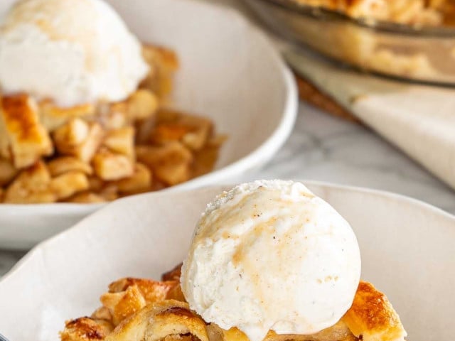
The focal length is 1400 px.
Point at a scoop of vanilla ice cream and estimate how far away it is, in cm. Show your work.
Location: (271, 261)
Opposite edges: (185, 261), (360, 261)
Span in the image = 360 - 185 = 175 px
Real span ≈ 5.4 cm
Distance from the camera = focal length * real span / span in the image = 1400 * 5.4 / 175 = 43.2 cm
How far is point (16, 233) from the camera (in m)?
0.547
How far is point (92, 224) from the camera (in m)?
0.519
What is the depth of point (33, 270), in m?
0.499
